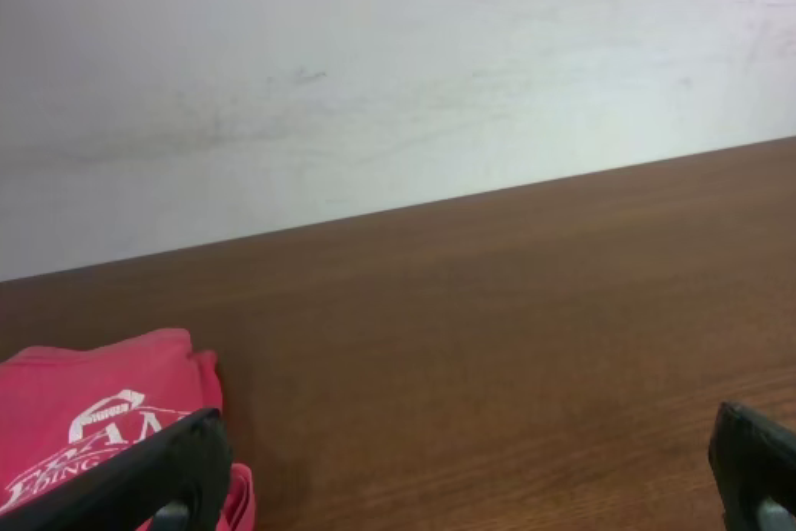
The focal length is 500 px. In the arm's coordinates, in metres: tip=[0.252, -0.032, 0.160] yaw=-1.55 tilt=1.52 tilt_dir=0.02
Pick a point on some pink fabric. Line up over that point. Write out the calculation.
Pink fabric: pixel (75, 402)
Spot straight below the gripper: below the picture
Error right in the picture ≈ -0.256 m
Error up in the picture ≈ 0.151 m
Picture right, in the arm's axes = (cos(yaw), sin(yaw)) = (cos(-1.55), sin(-1.55)) = (0.021, -1.000)
Picture up, in the arm's axes = (-sin(yaw), cos(yaw)) = (1.000, 0.021)
Move = error right × picture right + error up × picture up = -0.256 × (0.021, -1.000) + 0.151 × (1.000, 0.021) = (0.146, 0.259) m
Target = tip + move = (0.252, -0.032) + (0.146, 0.259) = (0.398, 0.227) m
Length of the move = √(0.146² + 0.259²) = 0.297 m
Lined up before the move (within 0.02 m)? 0.297 ≥ 0.02, so no
